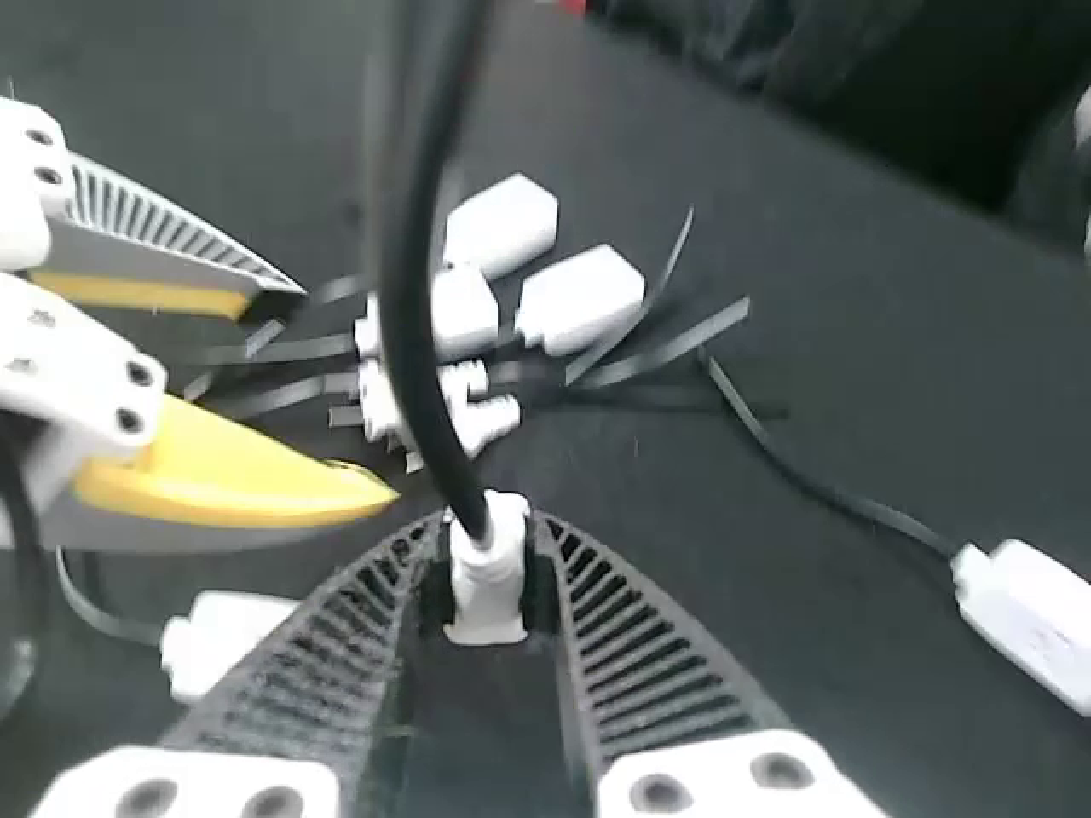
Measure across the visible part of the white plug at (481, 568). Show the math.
Physical size ≈ 1.2 cm
Opposite edges: (450, 568), (525, 569)
Apparent size = √((525 - 450)² + (569 - 568)²) = 75 px
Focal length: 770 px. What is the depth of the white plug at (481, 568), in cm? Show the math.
Distance from the camera = focal length × physical size / apparent size = 770 × 1.2 / 75 = 12.3 cm
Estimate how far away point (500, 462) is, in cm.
27.9
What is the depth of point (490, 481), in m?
0.274
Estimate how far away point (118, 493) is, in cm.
13.2
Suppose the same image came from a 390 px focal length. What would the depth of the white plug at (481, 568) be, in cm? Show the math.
Distance from the camera = focal length × physical size / apparent size = 390 × 1.2 / 75 = 6.2 cm
